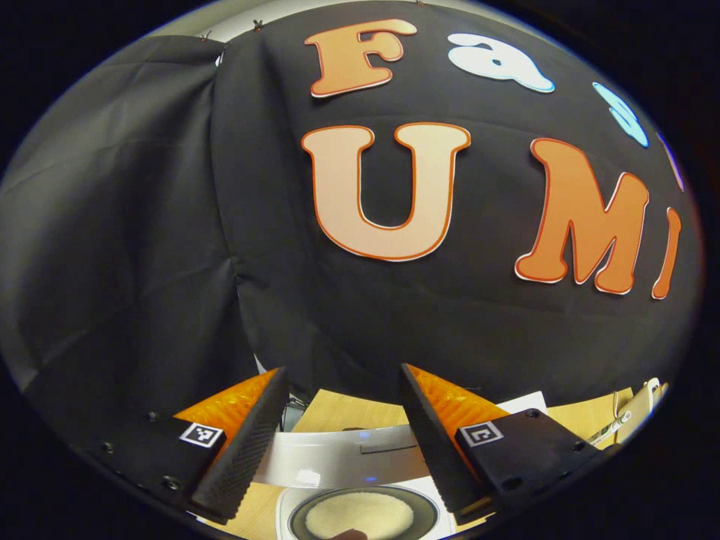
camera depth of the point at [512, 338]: 39.9 cm
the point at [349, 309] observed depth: 56.1 cm
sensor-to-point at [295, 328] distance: 70.2 cm
